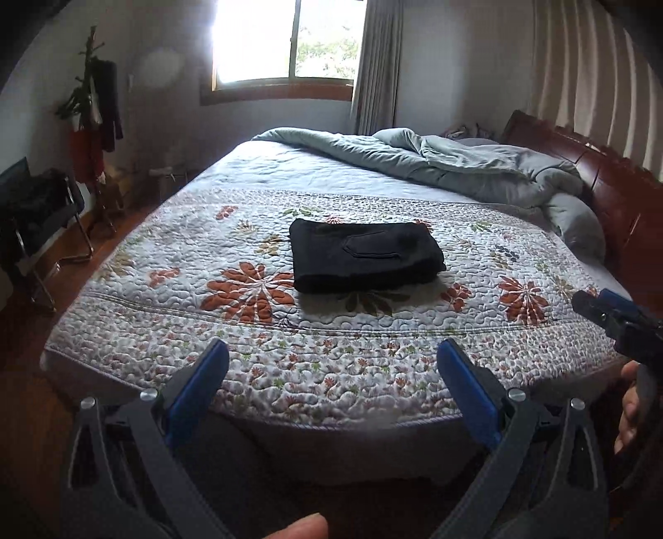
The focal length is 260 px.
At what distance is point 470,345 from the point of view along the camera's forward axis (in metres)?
0.394

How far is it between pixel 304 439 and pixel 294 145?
5.137 ft

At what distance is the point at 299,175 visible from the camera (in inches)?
42.71

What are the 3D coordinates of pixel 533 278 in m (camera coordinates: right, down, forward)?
(0.553, 0.016, 0.545)

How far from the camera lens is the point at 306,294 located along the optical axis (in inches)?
17.83

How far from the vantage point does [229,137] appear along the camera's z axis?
1928 millimetres

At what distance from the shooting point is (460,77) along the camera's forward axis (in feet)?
5.255

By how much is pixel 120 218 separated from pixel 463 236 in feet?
8.000

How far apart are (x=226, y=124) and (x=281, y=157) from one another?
3.706 feet

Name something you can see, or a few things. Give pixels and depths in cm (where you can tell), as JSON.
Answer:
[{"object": "window", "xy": [286, 42]}, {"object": "grey duvet", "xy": [447, 166], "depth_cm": 103.5}, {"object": "dark wooden headboard", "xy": [601, 183]}, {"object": "floral quilt", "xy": [290, 344], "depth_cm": 37.2}, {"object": "coat stand", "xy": [93, 111]}, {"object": "black pants", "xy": [364, 255], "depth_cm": 49.9}]

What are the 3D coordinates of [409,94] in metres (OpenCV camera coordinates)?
(0.640, -1.513, 1.707)

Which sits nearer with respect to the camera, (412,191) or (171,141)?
(412,191)

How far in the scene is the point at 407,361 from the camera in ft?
1.191

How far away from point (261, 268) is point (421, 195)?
772 mm

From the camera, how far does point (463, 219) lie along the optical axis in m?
0.806

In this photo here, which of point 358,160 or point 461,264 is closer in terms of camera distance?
point 461,264

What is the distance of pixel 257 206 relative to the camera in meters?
0.745

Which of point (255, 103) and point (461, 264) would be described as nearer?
point (461, 264)
